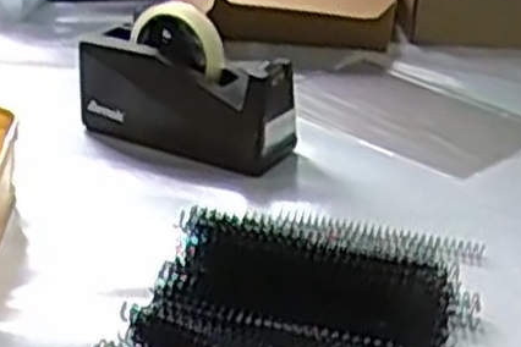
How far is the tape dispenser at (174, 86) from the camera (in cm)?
89.2
